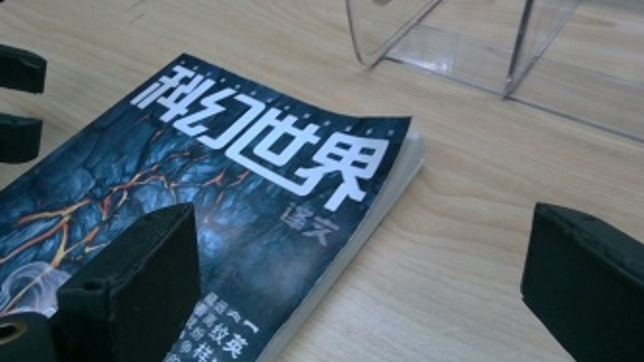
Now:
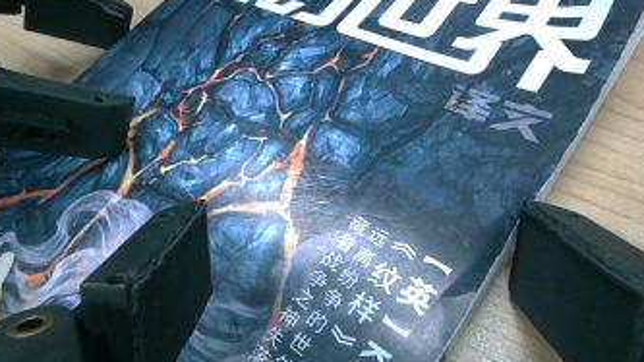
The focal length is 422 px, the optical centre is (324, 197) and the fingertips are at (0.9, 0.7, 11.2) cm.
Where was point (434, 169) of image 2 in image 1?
[263, 262]
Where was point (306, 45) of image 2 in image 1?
[202, 163]
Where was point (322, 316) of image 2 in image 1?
[177, 358]
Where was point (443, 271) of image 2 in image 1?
[253, 331]
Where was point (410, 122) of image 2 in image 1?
[257, 228]
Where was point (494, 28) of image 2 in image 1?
[322, 163]
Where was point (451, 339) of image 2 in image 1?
out of view
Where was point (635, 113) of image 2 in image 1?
[398, 231]
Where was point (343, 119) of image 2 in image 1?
[216, 223]
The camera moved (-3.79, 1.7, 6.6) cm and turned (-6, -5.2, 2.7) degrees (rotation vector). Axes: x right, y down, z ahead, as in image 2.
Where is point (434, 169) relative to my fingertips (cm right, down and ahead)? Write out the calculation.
Same point in image 1: (263, 262)
Lens distortion: small
Without the rotation = (263, 262) rotated by (6, 5.2, -2.7) degrees = (304, 219)
Shift in x = 304 - 434 = -130 px
Pixels from centre = 304 - 324 = -20 px
Depth = (focal length * move right - pixels from centre * move ahead) / shift = (422 * (-3.79) - (-20) * 6.6) / (-130) = (-1599.38 - (-132)) / (-130) = -1467.38 / (-130) = 11.3 cm
Right of the camera = (x - centre x) * depth / focal length = (434 - 324) * 11.3 / 422 = 2.9 cm
Down from the camera = (y - centre y) * depth / focal length = (169 - 197) * 11.3 / 422 = -0.7 cm
Offset = (right, down, depth) - fingertips = (2.9, -0.7, 11.3) - (0.9, 0.7, 11.2) = (2.0, -1.4, 0.1) cm
Would closing now pinch that exact spot? maybe
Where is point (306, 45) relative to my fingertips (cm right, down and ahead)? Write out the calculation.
Same point in image 1: (202, 163)
Lens distortion: small
Without the rotation = (202, 163) rotated by (6, 5.2, -2.7) degrees = (239, 124)
Shift in y = 124 - 45 = 79 px
Pixels from centre = 124 - 197 = -73 px
Depth = (focal length * move down - pixels from centre * move ahead) / shift = (422 * 1.7 - (-73) * 6.6) / 79 = (717.4 - (-481.8)) / 79 = 1199.2 / 79 = 15.2 cm
Right of the camera = (x - centre x) * depth / focal length = (306 - 324) * 15.2 / 422 = -0.6 cm
Down from the camera = (y - centre y) * depth / focal length = (45 - 197) * 15.2 / 422 = -5.5 cm
Offset = (right, down, depth) - fingertips = (-0.6, -5.5, 15.2) - (0.9, 0.7, 11.2) = (-1.5, -6.2, 4.0) cm
Would closing now pinch that exact spot? no
